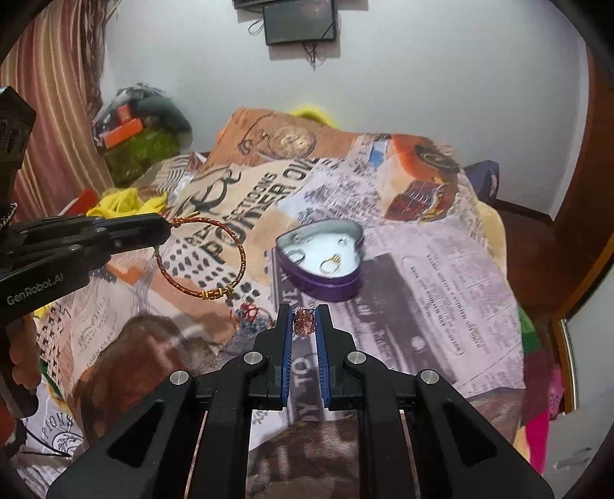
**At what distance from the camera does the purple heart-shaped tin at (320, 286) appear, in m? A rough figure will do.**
Looks like 0.22 meters.

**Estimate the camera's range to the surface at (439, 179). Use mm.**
Maybe 487 millimeters.

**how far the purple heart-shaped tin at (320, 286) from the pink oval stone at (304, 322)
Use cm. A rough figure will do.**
About 10 centimeters, straight-line.

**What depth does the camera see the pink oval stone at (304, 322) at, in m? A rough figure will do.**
I'd estimate 0.13 meters.

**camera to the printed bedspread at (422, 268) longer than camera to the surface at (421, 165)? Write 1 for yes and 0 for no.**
0

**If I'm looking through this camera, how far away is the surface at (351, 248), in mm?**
Somewhere near 259 millimeters.

